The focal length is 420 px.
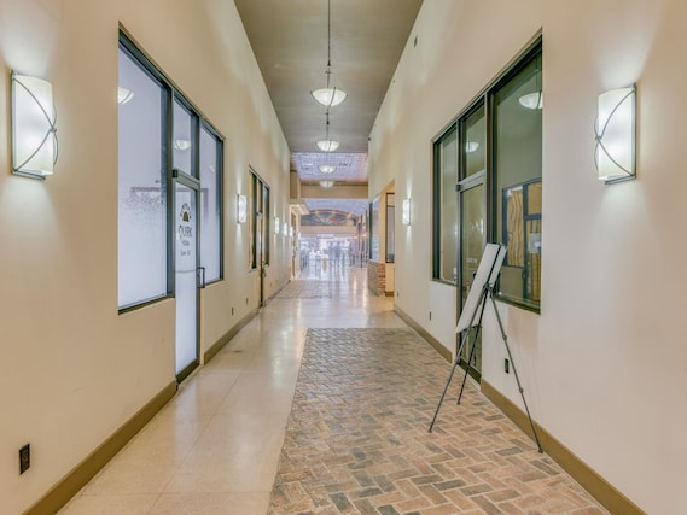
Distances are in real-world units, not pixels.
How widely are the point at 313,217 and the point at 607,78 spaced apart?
3860cm

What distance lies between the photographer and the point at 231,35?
606 cm

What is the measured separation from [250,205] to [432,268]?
12.9 ft

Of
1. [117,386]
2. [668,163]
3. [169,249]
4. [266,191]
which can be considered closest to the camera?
[668,163]

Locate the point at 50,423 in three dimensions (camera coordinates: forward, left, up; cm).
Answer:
(219, 152, -86)

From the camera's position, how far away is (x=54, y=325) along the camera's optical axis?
224 centimetres

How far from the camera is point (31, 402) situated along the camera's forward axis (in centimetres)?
206

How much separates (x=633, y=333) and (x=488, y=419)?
5.52 feet

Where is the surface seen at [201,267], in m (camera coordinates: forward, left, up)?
(4.88, 1.65, -0.11)

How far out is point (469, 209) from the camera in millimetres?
4669

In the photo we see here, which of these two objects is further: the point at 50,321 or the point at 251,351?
the point at 251,351

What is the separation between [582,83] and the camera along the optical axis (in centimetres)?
245

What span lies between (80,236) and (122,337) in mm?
862

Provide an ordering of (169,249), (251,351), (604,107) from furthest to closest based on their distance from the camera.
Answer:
1. (251,351)
2. (169,249)
3. (604,107)

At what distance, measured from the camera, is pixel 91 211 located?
257 centimetres

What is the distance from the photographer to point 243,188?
7065 mm

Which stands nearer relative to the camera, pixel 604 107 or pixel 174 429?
pixel 604 107

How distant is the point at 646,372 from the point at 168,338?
357cm

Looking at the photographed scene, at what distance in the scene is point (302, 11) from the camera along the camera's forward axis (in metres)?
6.44

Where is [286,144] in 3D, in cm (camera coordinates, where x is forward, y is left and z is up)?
(1435, 193, 387)

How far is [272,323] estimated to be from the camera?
7.55 metres

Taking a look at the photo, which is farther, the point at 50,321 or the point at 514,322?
the point at 514,322

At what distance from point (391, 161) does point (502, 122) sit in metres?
5.61
